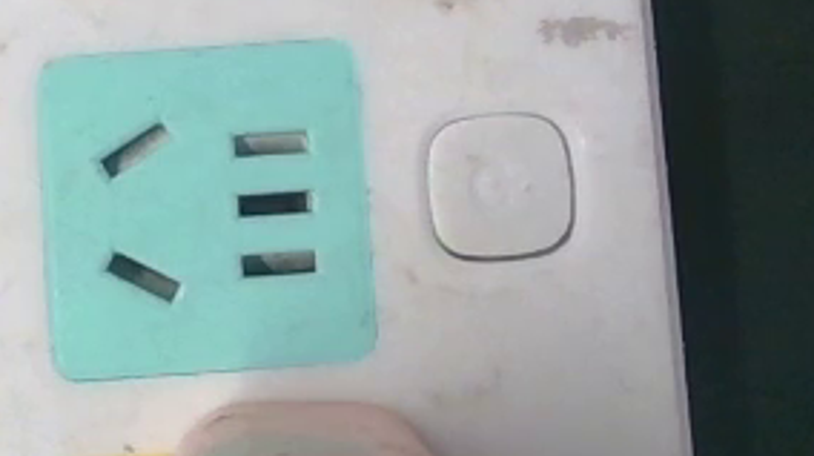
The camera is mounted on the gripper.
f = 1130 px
From which side should air be blown at the green outlet to move it toward the photo's middle, right or left?
left
If the green outlet were pushed sideways toward the image's middle, would it go right or left?
right
